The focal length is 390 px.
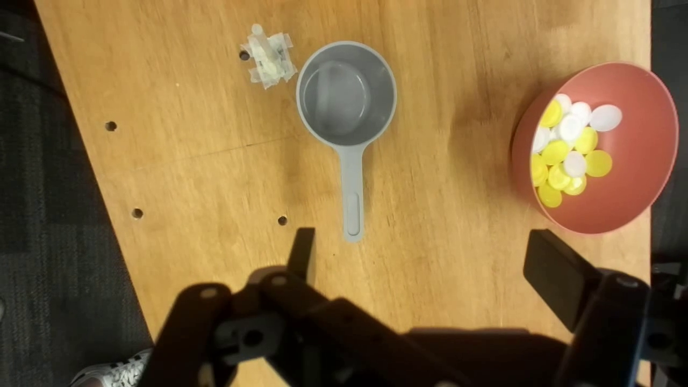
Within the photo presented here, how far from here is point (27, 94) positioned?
3.155 ft

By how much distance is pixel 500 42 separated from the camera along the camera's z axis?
410mm

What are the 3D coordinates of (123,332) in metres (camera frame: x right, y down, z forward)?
(-0.635, 0.392, 1.125)

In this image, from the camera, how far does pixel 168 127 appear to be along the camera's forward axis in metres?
0.356

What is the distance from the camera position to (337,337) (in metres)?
0.085

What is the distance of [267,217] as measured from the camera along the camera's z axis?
0.392 metres

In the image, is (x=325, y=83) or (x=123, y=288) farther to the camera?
(x=123, y=288)

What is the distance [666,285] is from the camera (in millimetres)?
1412

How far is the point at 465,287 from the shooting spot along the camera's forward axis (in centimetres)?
45.9

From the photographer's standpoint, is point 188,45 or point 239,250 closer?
point 188,45

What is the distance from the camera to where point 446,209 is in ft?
1.425

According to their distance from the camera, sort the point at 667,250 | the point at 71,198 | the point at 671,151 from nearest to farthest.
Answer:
the point at 671,151 < the point at 71,198 < the point at 667,250

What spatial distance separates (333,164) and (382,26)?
0.465ft

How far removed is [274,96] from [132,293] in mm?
982

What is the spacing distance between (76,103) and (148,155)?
0.069 meters

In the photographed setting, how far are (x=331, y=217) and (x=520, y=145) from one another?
0.205 m

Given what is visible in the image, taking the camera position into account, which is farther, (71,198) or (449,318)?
(71,198)

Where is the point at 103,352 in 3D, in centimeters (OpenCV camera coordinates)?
(-69.0, 44.8, 112.2)

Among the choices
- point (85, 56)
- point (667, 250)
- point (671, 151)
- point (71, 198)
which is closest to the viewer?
point (85, 56)

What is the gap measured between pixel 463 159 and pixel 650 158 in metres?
0.192

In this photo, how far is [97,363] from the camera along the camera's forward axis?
3.686 feet

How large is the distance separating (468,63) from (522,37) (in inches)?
2.61

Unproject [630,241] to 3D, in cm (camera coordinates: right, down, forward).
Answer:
(36.1, 5.8, 50.1)
